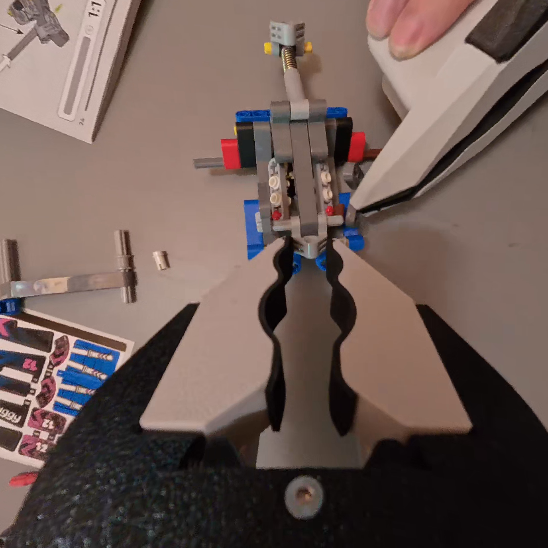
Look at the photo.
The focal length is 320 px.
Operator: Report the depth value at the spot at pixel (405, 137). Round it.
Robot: 11 cm
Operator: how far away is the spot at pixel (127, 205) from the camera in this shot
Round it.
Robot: 19 cm
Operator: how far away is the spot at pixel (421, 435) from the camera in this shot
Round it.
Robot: 6 cm
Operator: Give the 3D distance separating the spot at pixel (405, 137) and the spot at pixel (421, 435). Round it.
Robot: 10 cm
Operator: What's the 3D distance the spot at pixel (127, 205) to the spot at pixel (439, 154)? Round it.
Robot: 16 cm
